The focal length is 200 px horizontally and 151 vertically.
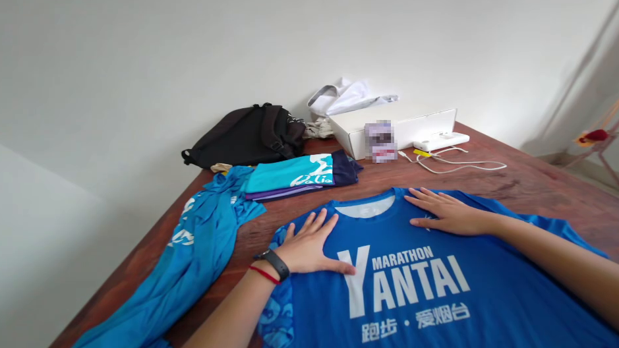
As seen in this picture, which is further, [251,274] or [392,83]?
[392,83]

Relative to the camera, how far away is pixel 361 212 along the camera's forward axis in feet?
1.44

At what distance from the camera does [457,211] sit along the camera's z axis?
12.77 inches

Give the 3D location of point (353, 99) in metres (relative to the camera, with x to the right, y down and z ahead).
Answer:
(0.178, -0.401, 0.789)

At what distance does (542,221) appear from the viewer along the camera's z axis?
1.010 ft

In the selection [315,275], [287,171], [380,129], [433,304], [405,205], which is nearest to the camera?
[433,304]

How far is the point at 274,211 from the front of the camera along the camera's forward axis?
1.733 ft

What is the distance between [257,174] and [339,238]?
1.057ft

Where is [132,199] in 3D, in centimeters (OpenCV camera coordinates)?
(-105.6, 19.4, 139.9)

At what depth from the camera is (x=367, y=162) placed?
0.59 m

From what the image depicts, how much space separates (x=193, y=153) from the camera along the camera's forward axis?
2.599 ft

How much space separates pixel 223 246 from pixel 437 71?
1.08 meters

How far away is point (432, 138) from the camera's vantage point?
1.852 feet

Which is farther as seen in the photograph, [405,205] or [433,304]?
[405,205]

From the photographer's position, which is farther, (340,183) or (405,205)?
(340,183)

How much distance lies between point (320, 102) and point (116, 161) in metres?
1.29

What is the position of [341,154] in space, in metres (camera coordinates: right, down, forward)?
(0.102, -0.082, 0.632)

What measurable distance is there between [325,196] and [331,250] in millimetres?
174

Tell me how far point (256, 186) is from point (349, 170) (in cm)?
25.4

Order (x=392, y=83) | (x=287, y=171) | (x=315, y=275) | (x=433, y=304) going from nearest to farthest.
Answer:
(x=433, y=304)
(x=315, y=275)
(x=287, y=171)
(x=392, y=83)

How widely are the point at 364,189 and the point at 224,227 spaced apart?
341 millimetres

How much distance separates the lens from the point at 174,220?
60.2 cm

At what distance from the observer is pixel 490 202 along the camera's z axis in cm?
35.2
